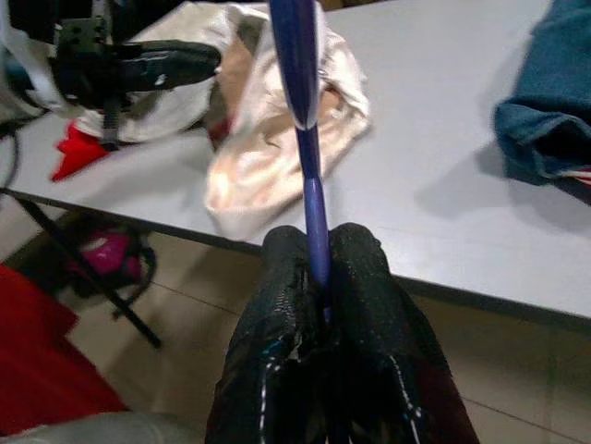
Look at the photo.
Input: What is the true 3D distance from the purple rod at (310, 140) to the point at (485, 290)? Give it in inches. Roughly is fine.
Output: 7
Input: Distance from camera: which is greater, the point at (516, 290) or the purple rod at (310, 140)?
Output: point at (516, 290)
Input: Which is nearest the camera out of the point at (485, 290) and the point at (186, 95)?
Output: point at (485, 290)
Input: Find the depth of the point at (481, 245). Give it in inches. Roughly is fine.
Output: 10
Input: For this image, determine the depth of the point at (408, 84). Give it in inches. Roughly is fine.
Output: 18
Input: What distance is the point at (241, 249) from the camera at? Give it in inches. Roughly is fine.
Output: 13
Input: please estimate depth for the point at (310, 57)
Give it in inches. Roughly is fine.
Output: 3
